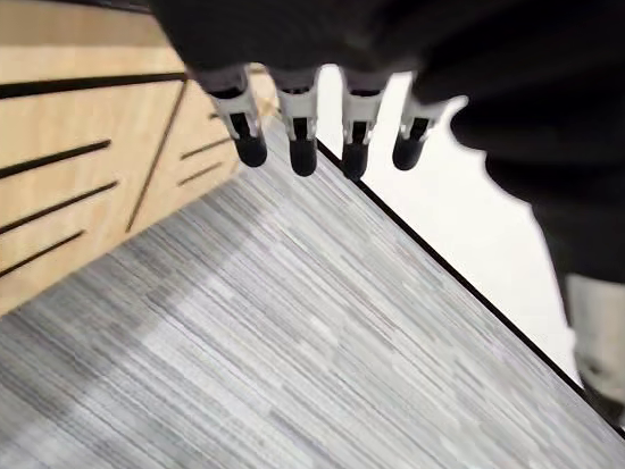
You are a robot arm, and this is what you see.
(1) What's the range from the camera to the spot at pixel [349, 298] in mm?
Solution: 952mm
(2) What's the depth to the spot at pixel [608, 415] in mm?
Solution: 146mm
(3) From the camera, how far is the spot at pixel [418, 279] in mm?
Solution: 1314mm
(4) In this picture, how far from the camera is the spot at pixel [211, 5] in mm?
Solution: 52mm
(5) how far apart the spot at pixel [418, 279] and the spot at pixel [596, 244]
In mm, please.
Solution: 1318mm
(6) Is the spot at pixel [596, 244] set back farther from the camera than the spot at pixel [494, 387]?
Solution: no
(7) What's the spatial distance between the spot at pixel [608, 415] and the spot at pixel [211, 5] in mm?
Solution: 213mm
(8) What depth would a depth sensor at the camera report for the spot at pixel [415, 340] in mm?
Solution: 1018mm
